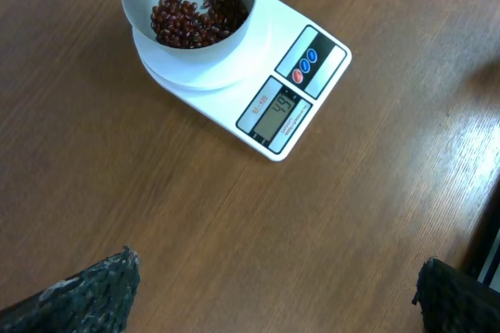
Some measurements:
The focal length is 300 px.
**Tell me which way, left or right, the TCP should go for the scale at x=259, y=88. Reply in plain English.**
Compared with the jaws, the scale is off to the left.

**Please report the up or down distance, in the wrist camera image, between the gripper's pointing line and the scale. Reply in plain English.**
In end-effector coordinates, the vertical delta from the gripper's pointing axis to the scale is 0.6 centimetres up.

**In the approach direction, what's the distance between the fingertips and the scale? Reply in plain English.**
In the pointing direction, the distance still to close between the jaws and the scale is 25.1 centimetres.

